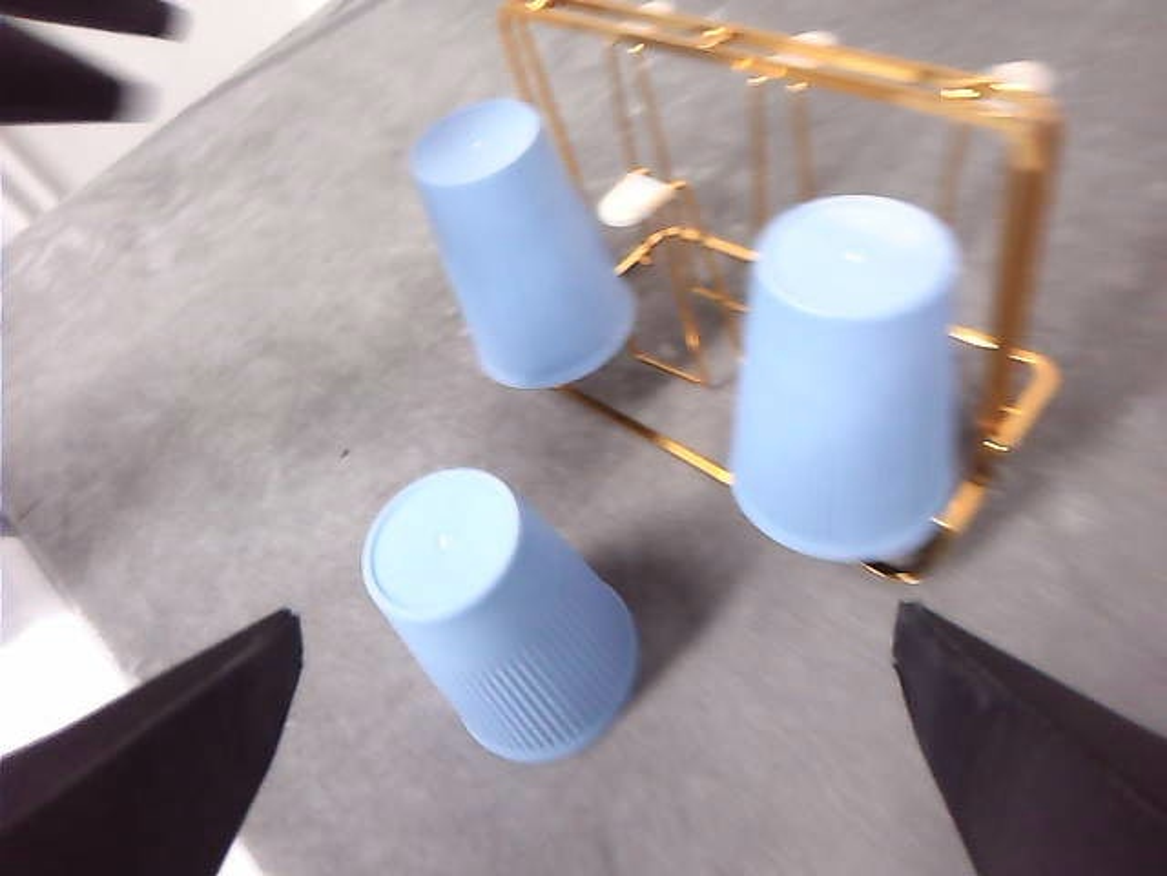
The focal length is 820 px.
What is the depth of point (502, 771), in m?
0.329
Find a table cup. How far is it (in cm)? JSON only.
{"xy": [502, 612], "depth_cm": 25.9}
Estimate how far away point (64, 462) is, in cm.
52.1
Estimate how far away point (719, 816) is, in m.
0.298
